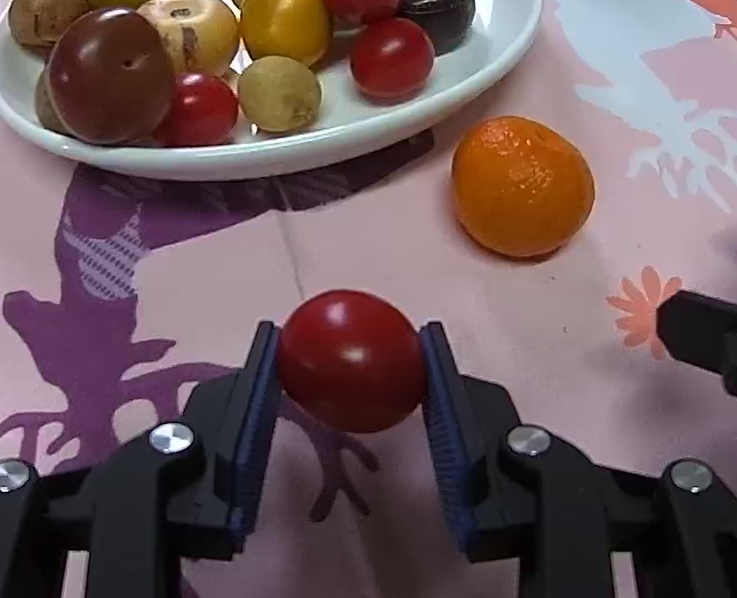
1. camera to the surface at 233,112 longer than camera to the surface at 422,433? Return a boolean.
True
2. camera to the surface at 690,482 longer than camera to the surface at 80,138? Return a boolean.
False
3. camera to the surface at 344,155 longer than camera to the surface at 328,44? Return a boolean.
False
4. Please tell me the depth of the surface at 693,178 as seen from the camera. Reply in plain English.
The photo places the surface at 693,178 at a depth of 182 mm.
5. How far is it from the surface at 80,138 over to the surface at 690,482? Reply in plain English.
As the crow flies, the surface at 80,138 to the surface at 690,482 is 164 mm.
